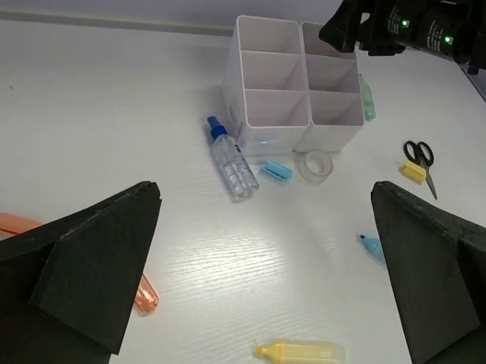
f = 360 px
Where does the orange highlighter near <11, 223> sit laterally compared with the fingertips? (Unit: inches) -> left: 10.3
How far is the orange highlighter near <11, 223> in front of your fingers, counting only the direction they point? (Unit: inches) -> 3.4
